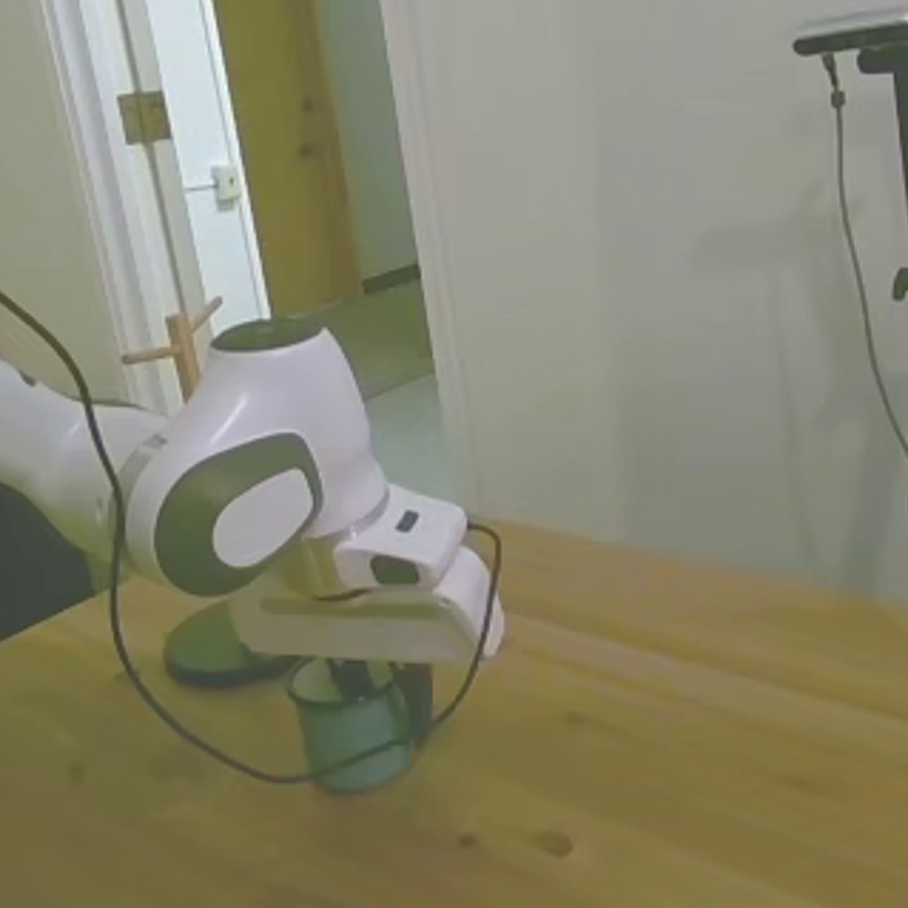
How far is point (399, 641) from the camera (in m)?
0.761
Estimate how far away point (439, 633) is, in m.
0.745
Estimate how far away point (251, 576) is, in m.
0.641
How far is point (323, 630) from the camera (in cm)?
78.0
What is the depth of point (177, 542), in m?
0.612
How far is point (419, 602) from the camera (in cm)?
74.1
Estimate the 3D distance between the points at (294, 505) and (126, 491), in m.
0.095
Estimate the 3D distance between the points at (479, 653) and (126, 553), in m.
0.240
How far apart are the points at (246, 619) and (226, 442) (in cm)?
21.4
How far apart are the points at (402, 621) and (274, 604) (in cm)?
10.0
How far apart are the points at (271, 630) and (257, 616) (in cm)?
1.5
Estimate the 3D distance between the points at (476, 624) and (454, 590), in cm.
3.0
